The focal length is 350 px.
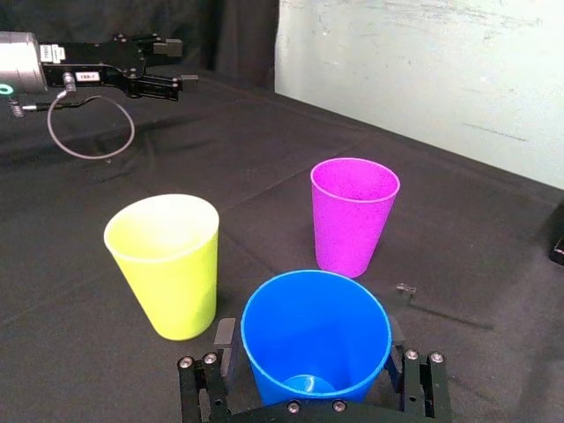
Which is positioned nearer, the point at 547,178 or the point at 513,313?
the point at 513,313

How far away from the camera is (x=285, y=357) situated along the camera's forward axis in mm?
189

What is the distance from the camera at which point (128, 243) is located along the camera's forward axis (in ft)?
0.673

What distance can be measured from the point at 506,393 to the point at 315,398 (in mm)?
154

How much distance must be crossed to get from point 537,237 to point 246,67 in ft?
2.549

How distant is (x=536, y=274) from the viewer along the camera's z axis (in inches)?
11.44

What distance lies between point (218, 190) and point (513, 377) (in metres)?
0.306

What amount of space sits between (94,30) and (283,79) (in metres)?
0.503

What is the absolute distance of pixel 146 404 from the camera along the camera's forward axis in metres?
0.199

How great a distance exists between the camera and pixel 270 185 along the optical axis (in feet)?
1.309

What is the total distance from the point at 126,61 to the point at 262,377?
1.185 ft

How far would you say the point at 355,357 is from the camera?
0.576ft

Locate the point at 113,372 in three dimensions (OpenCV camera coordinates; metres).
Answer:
(-0.107, 0.096, 0.213)

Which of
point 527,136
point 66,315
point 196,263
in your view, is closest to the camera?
point 196,263

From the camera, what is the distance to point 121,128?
1.717 feet

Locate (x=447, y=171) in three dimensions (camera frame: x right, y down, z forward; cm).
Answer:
(20.3, -5.7, 43.3)

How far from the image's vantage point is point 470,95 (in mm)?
669

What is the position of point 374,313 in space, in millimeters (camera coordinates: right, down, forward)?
(42, 45, 163)

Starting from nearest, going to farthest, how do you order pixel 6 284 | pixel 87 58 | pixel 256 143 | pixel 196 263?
pixel 196 263 → pixel 6 284 → pixel 87 58 → pixel 256 143

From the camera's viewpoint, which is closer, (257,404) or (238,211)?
(257,404)

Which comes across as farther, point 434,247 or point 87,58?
point 87,58

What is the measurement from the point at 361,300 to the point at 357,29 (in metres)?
0.792

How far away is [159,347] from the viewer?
228 mm
